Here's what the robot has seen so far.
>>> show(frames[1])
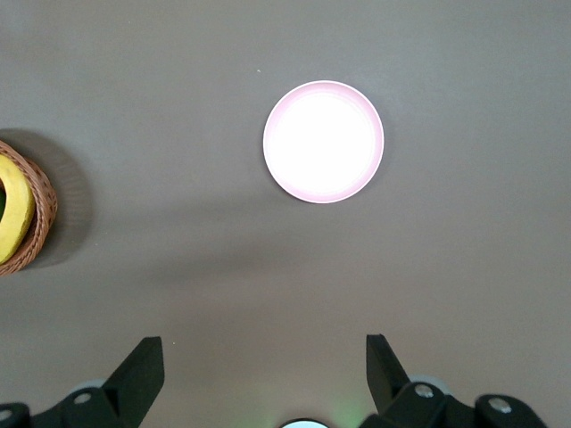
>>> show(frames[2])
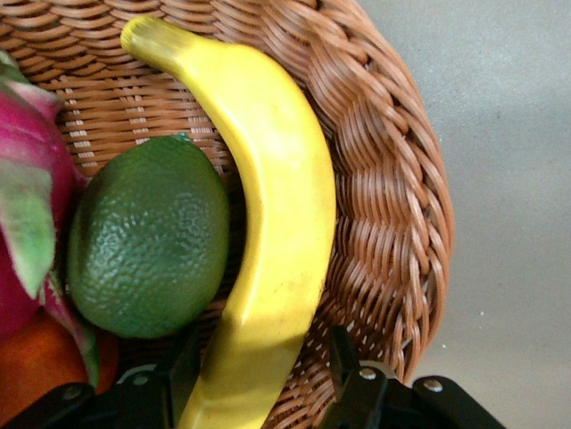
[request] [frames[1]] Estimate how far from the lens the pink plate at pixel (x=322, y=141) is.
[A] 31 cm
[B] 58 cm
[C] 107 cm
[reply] [B]
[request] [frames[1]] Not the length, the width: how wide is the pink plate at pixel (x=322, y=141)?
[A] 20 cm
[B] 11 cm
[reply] [A]
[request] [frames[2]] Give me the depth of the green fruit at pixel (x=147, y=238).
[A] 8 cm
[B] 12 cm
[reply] [B]
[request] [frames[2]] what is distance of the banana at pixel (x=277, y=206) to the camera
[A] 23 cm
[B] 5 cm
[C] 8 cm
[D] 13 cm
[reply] [D]
